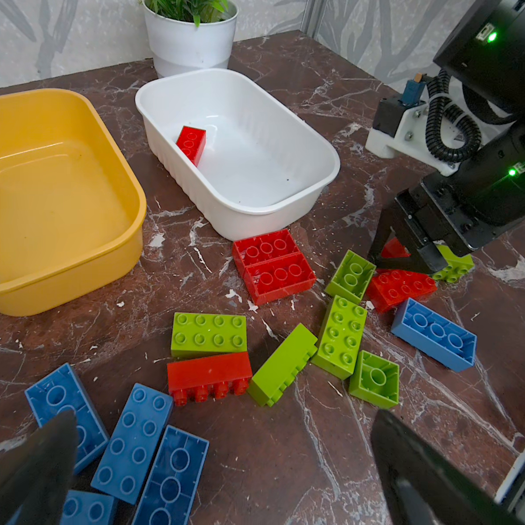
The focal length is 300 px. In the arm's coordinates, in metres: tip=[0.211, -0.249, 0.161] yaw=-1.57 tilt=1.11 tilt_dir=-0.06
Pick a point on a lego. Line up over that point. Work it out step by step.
Lego: pixel (168, 498)
Spot straight below the gripper: (199, 467)
Gap right in the picture ≈ -0.020 m
Gap up in the picture ≈ -0.016 m
Picture right, in the arm's axes = (cos(yaw), sin(yaw)) = (cos(-1.57), sin(-1.57)) = (0.001, -1.000)
Picture up, in the arm's axes = (-sin(yaw), cos(yaw)) = (1.000, 0.001)
Move = gap right × picture right + gap up × picture up = -0.020 × (0.001, -1.000) + (-0.016) × (1.000, 0.001) = (-0.016, 0.020) m
New position = tip + move = (0.211, -0.249) + (-0.016, 0.020) = (0.195, -0.229) m
Length of the move = √((-0.016)² + 0.020²) = 0.026 m
Lined up already (within 0.02 m)? 0.026 ≥ 0.02, so no
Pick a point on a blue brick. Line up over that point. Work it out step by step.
Blue brick: pixel (127, 458)
Spot straight below the gripper: (199, 467)
Gap right in the picture ≈ -0.050 m
Gap up in the picture ≈ 0.005 m
Picture right, in the arm's axes = (cos(yaw), sin(yaw)) = (cos(-1.57), sin(-1.57)) = (0.001, -1.000)
Picture up, in the arm's axes = (-sin(yaw), cos(yaw)) = (1.000, 0.001)
Move = gap right × picture right + gap up × picture up = -0.050 × (0.001, -1.000) + 0.005 × (1.000, 0.001) = (0.005, 0.050) m
New position = tip + move = (0.211, -0.249) + (0.005, 0.050) = (0.216, -0.199) m
Length of the move = √(0.005² + 0.050²) = 0.050 m
Lined up already (within 0.02 m)? 0.050 ≥ 0.02, so no
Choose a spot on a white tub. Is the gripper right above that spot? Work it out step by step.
White tub: pixel (264, 172)
Spot straight below the gripper: (199, 467)
Gap right in the picture ≈ 0.077 m
Gap up in the picture ≈ 0.315 m
Picture right, in the arm's axes = (cos(yaw), sin(yaw)) = (cos(-1.57), sin(-1.57)) = (0.001, -1.000)
Picture up, in the arm's axes = (-sin(yaw), cos(yaw)) = (1.000, 0.001)
Move = gap right × picture right + gap up × picture up = 0.077 × (0.001, -1.000) + 0.315 × (1.000, 0.001) = (0.315, -0.077) m
New position = tip + move = (0.211, -0.249) + (0.315, -0.077) = (0.526, -0.326) m
Length of the move = √(0.315² + (-0.077)²) = 0.324 m
Lined up (within 0.02 m)? 0.324 ≥ 0.02, so no
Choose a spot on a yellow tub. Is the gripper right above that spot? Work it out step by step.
Yellow tub: pixel (33, 201)
Spot straight below the gripper: (199, 467)
Gap right in the picture ≈ -0.194 m
Gap up in the picture ≈ 0.237 m
Picture right, in the arm's axes = (cos(yaw), sin(yaw)) = (cos(-1.57), sin(-1.57)) = (0.001, -1.000)
Picture up, in the arm's axes = (-sin(yaw), cos(yaw)) = (1.000, 0.001)
Move = gap right × picture right + gap up × picture up = -0.194 × (0.001, -1.000) + 0.237 × (1.000, 0.001) = (0.237, 0.194) m
New position = tip + move = (0.211, -0.249) + (0.237, 0.194) = (0.448, -0.055) m
Length of the move = √(0.237² + 0.194²) = 0.306 m
Lined up (within 0.02 m)? 0.306 ≥ 0.02, so no
